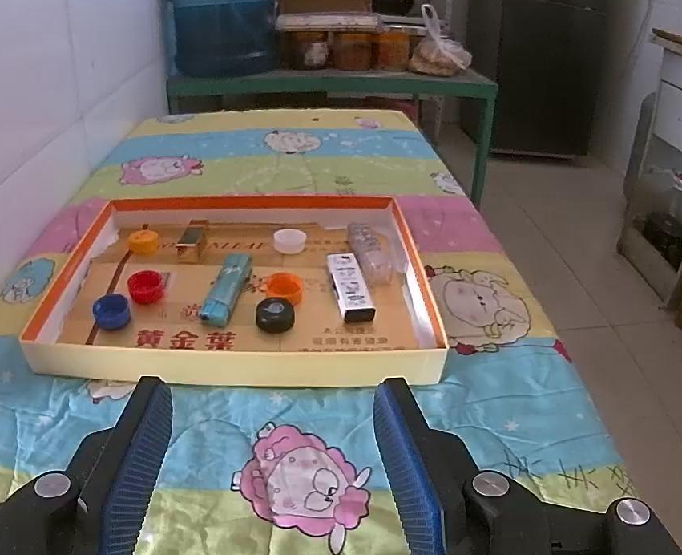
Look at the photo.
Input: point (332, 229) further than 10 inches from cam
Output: Yes.
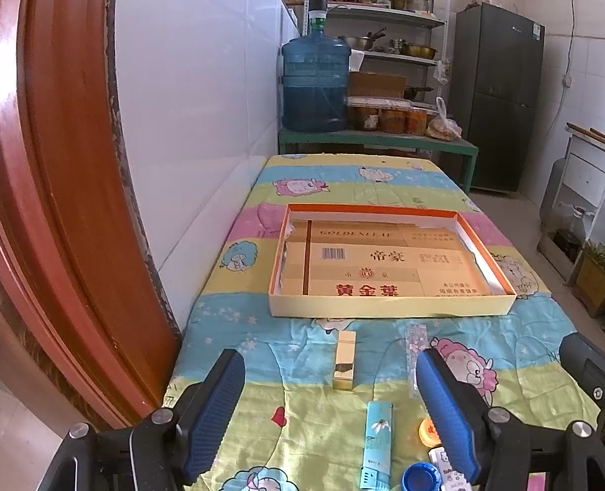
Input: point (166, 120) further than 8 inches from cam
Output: Yes.
